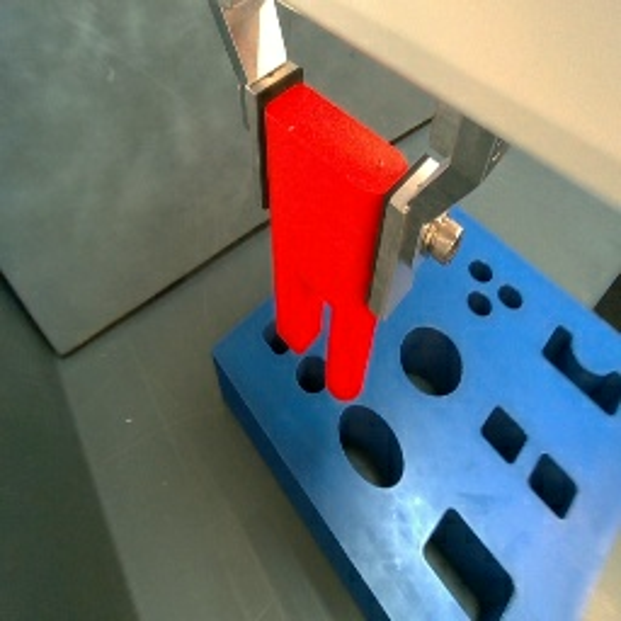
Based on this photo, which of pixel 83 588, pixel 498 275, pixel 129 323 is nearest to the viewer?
pixel 83 588

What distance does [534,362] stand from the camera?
267 mm

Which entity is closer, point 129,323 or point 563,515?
point 563,515

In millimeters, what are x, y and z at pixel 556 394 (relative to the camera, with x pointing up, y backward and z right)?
(-41, -255, 172)

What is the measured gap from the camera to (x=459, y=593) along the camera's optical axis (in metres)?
0.24

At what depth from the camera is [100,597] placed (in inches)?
8.39

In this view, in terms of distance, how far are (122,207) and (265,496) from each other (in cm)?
21.9

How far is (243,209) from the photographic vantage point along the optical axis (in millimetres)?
381

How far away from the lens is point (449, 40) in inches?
2.71

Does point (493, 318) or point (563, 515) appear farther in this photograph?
point (493, 318)

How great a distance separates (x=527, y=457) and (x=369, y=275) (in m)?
0.17

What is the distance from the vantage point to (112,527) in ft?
0.84

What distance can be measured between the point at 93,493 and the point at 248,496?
10.9cm

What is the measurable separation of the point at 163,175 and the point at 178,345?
117 millimetres

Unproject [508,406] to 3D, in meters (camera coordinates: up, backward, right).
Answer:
(-0.046, -0.251, 0.136)

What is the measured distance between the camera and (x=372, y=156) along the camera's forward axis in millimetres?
119

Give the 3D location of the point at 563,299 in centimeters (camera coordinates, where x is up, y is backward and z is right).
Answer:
(0.8, -29.4, 20.4)

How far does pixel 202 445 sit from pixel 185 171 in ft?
0.62

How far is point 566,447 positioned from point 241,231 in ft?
0.98

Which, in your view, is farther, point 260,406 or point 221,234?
point 221,234

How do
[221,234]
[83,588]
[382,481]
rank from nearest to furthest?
[83,588]
[382,481]
[221,234]

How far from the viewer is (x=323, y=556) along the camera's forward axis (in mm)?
250

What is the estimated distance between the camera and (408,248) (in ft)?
0.38
